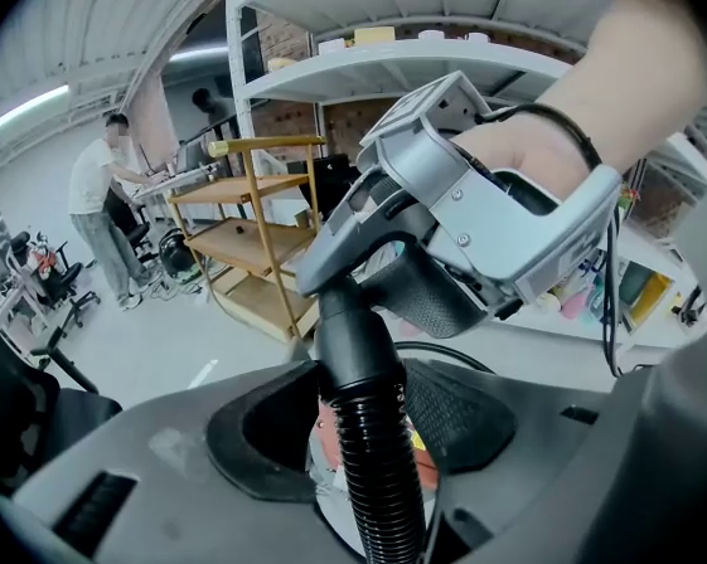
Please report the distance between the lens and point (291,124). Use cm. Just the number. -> 105
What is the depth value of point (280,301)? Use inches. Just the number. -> 39
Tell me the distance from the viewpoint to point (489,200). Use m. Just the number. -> 0.06
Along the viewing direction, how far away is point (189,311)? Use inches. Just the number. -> 40
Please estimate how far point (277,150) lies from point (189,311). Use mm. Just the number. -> 1317
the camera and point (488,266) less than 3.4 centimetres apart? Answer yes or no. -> no
